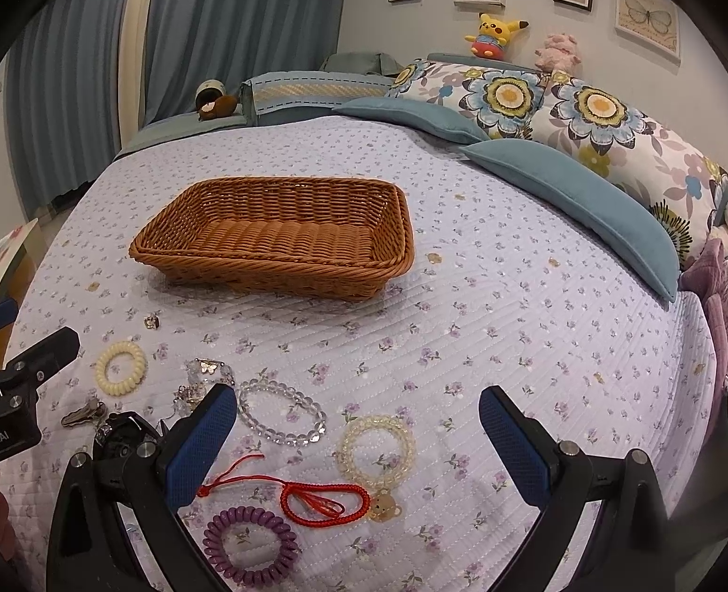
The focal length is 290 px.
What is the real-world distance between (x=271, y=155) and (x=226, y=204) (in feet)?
1.113

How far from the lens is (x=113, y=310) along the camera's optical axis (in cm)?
22.7

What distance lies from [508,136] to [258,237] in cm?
86.2

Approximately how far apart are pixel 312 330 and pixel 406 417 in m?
0.111

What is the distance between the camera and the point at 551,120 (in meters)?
0.609

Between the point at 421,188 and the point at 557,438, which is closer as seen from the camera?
the point at 557,438

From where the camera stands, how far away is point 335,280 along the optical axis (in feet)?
0.812

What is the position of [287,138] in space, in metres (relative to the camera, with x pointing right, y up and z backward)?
(-0.236, 0.491, -0.789)

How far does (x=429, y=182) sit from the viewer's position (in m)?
0.574

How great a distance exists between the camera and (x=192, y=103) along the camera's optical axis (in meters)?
1.532

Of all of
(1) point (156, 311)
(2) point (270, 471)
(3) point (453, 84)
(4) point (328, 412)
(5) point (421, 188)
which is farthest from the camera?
(3) point (453, 84)

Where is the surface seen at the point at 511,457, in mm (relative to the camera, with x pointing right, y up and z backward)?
(49, -53, -76)

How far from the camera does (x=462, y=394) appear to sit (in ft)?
0.689

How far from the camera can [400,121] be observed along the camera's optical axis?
812 millimetres

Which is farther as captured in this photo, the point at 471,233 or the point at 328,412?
the point at 471,233

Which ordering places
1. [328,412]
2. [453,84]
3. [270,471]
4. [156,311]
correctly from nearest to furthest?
[270,471]
[328,412]
[156,311]
[453,84]

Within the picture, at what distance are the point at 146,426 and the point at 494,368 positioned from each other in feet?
0.922

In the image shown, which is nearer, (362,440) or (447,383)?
(362,440)

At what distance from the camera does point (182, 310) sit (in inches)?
9.73

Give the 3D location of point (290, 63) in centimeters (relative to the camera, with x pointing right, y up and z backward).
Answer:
(-57.6, 184.6, -169.2)

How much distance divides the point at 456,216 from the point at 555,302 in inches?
8.74

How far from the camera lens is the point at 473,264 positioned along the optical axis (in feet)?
1.186

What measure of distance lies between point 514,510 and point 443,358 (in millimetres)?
141
